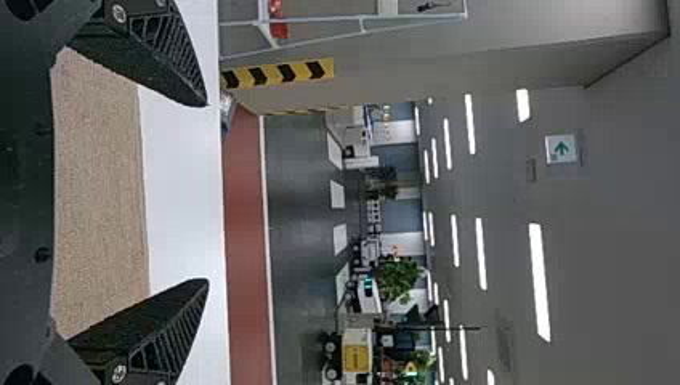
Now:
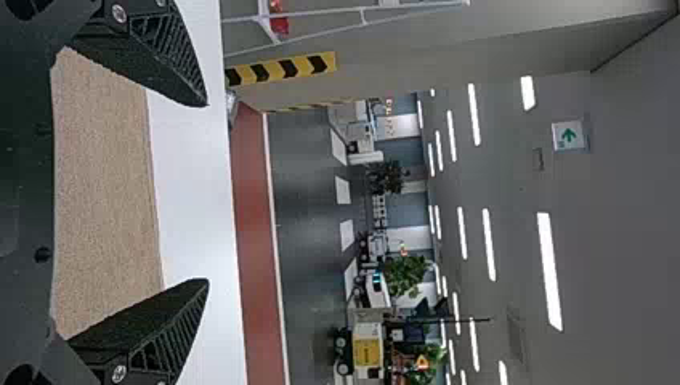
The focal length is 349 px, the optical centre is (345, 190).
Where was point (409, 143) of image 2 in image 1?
[406, 149]
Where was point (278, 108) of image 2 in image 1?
[275, 111]
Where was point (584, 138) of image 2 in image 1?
[577, 152]
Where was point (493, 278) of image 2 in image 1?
[484, 287]
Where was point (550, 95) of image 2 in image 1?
[546, 109]
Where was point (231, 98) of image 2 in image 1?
[228, 101]
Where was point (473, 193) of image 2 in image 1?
[468, 201]
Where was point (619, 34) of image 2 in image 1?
[613, 52]
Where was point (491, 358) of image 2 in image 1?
[480, 367]
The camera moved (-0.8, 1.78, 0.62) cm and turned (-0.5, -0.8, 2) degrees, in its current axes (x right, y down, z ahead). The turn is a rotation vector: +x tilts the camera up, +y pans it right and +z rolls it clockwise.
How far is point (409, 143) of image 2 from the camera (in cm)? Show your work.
In image 1: (406, 149)
Lens distortion: small
With the camera's turn undone = (406, 149) rotated by (0.5, 0.8, -2) degrees = (410, 144)
Shift in x = 410 − 409 = 1 px, too small to triangulate
Depth by eye ≈ 1121.9 cm
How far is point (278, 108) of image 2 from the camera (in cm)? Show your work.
In image 1: (275, 111)
Lens distortion: small
With the camera's turn undone = (275, 111) rotated by (0.5, 0.8, -2) degrees = (277, 110)
Shift in y = 110 − 108 = 2 px, too small to triangulate
Depth by eye ≈ 293.0 cm
